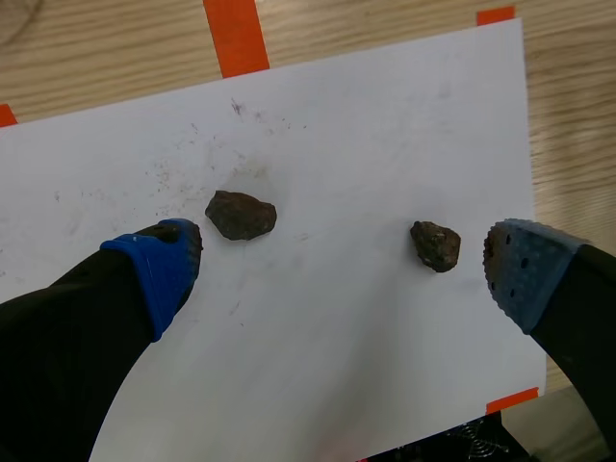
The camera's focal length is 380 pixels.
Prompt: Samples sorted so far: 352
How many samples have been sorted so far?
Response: 352 samples

Prompt: depth of the smaller mineral at (436,245)
No need to be exact.
Response: 17 centimetres

Prompt: Work out how far the spot at pixel (53,257) is from the larger mineral at (242,214). No need to be exact.
Response: 8 centimetres

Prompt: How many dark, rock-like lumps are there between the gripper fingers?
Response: Two

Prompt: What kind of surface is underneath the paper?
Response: The paper lies on a light surface with a wood grain.

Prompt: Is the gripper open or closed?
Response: The gripper is open, with its fingers wide apart.

Prompt: Depth reading at the larger mineral at (242,214)? No need to be exact.
Response: 16 centimetres

